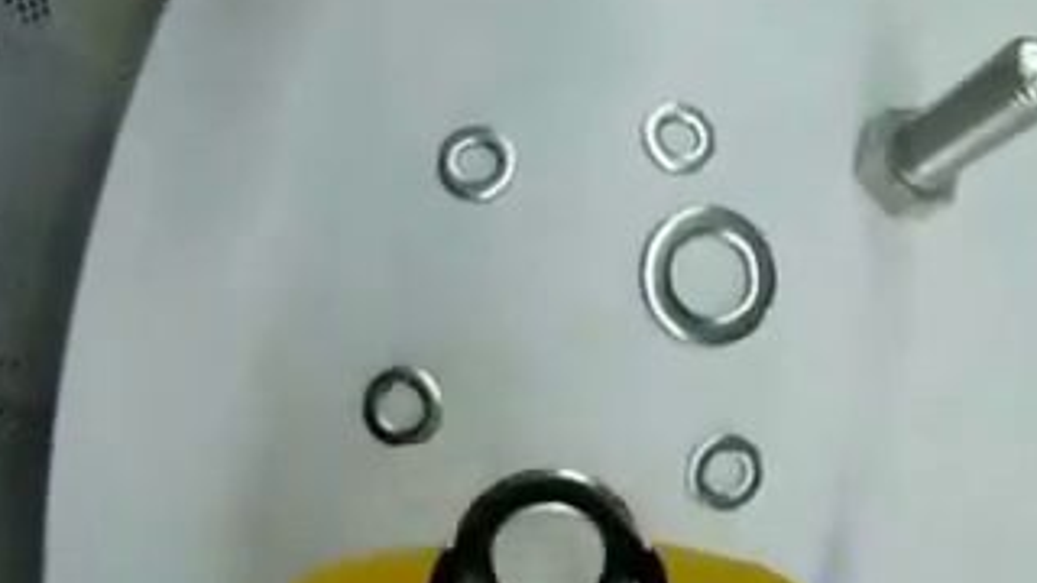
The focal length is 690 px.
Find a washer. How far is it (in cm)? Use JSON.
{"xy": [701, 221], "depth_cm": 17.2}
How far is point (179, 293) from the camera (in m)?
0.164
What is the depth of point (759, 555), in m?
0.154
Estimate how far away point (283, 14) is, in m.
0.183
